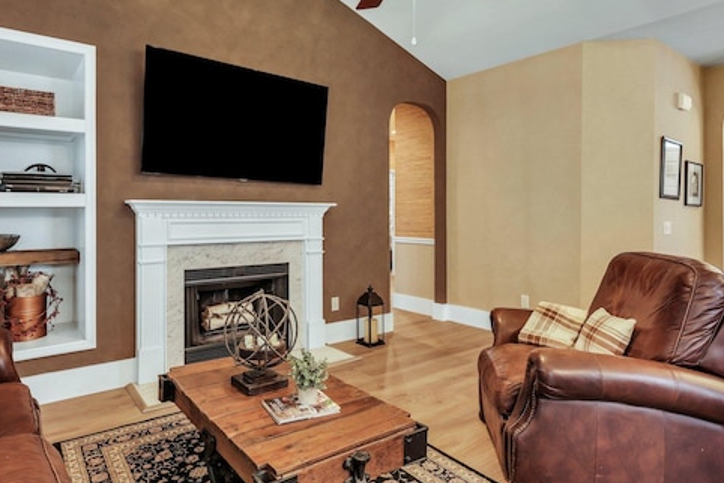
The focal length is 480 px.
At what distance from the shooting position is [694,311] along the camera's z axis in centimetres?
210

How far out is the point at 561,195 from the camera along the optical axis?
4.36 m

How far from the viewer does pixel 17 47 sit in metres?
2.69

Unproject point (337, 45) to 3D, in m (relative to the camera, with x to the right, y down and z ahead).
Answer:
(-0.23, -1.79, 4.26)

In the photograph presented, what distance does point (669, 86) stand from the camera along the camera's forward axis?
14.0 feet

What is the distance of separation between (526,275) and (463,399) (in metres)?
1.89

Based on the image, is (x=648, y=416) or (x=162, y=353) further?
(x=162, y=353)

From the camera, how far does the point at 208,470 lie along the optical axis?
2.10m

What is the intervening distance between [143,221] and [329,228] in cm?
164

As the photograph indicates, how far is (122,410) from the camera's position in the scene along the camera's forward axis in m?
2.89

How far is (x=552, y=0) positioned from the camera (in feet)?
12.1

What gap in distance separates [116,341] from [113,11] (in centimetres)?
222

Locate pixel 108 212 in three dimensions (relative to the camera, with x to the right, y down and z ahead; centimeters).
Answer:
(-169, -20, 312)

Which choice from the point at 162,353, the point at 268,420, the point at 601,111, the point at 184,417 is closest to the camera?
the point at 268,420

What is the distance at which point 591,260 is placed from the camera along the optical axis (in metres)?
4.23

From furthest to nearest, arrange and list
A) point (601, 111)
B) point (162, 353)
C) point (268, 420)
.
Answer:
point (601, 111) → point (162, 353) → point (268, 420)

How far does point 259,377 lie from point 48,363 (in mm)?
1826

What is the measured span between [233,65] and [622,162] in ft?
10.8

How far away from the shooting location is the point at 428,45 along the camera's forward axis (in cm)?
464

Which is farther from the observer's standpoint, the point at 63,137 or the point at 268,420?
the point at 63,137

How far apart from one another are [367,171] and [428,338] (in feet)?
5.51

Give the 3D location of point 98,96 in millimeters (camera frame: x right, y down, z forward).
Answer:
(-1737, -955, 3031)

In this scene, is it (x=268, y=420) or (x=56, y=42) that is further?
(x=56, y=42)
